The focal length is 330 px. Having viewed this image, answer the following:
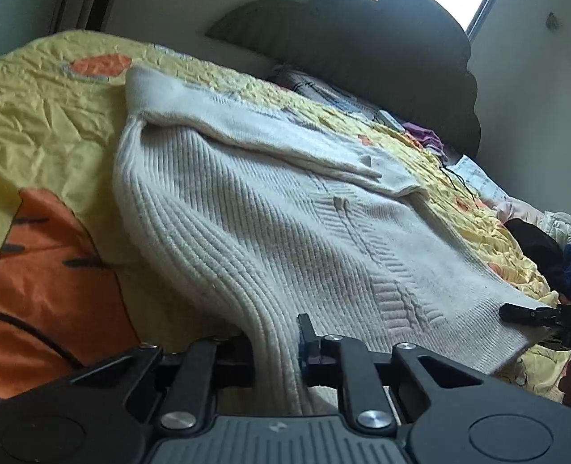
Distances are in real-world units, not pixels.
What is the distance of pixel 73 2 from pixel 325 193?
1589 mm

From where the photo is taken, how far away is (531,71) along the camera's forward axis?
177.3cm

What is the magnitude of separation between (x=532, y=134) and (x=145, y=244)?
260.8 centimetres

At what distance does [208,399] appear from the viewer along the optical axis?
0.218 feet

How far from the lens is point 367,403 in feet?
0.213

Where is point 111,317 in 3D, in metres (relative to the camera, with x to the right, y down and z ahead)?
(-0.090, 0.044, 0.153)

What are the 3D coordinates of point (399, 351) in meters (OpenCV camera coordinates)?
(0.034, 0.035, 0.090)

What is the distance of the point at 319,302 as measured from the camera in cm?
22.9

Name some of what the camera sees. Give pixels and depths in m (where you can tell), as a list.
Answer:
- cream ribbed knit sweater [281,222]: 0.266 m
- black cable [11,320]
- dark padded headboard [370,43]: 1.576 m

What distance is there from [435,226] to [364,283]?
0.289m

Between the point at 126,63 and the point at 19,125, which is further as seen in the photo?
the point at 126,63

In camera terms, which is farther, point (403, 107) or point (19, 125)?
point (403, 107)

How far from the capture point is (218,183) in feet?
0.892

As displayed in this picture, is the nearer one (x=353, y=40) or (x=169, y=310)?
(x=169, y=310)

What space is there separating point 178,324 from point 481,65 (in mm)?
2527

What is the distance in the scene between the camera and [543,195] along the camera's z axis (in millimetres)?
1772

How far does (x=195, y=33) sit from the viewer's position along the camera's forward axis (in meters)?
1.336

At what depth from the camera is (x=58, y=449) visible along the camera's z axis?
0.042 metres
